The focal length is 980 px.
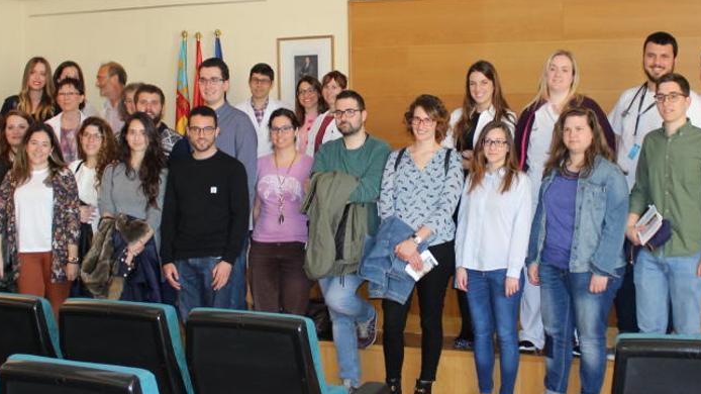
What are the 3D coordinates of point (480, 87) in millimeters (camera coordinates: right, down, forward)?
(694, -586, 5235)

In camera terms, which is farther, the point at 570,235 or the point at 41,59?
the point at 41,59

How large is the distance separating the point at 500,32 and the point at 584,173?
2.89m

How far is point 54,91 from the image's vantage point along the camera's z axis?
6605mm

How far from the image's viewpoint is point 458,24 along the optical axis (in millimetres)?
7437

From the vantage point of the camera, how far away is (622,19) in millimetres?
6912

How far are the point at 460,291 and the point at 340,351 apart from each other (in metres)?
0.80

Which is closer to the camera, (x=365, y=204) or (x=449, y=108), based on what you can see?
(x=365, y=204)

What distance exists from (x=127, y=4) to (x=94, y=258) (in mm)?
3993

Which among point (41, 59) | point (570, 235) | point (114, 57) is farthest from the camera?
point (114, 57)

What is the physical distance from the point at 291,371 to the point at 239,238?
6.83ft

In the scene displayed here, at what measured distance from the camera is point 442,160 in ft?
16.0

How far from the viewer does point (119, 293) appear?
5308 millimetres

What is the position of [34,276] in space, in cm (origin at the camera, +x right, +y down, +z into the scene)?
(-176, 44, 544)

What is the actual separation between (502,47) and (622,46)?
34.5 inches

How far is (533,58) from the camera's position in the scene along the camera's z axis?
23.6 feet

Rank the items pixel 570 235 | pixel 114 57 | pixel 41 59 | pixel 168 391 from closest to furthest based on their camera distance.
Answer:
pixel 168 391 → pixel 570 235 → pixel 41 59 → pixel 114 57

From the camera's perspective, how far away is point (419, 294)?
4975mm

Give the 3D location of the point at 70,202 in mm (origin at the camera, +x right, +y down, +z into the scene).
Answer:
(-1560, 31, 5423)

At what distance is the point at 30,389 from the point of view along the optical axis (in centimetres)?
252

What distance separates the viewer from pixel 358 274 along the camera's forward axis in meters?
5.01

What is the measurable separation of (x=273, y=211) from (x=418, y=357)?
3.76 ft
